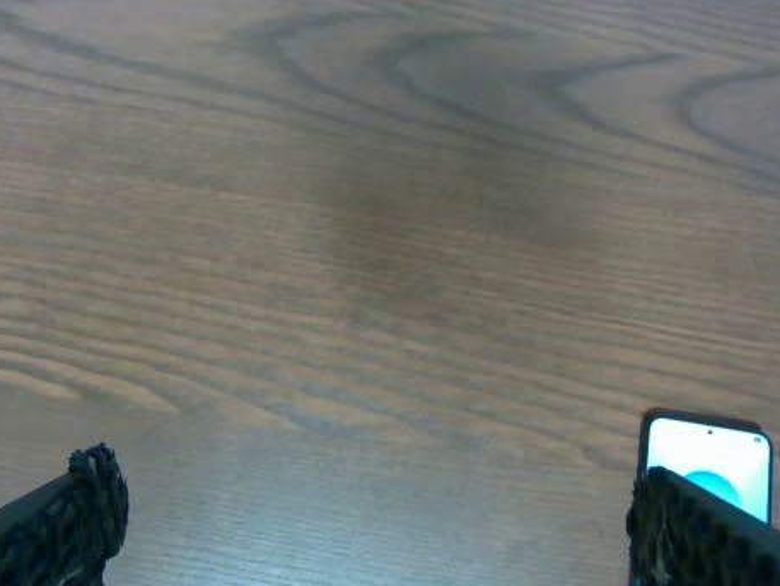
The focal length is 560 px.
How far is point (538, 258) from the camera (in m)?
0.354
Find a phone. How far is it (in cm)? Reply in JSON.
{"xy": [709, 448], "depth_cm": 32.3}
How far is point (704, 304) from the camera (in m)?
0.351
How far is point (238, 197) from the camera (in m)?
0.358
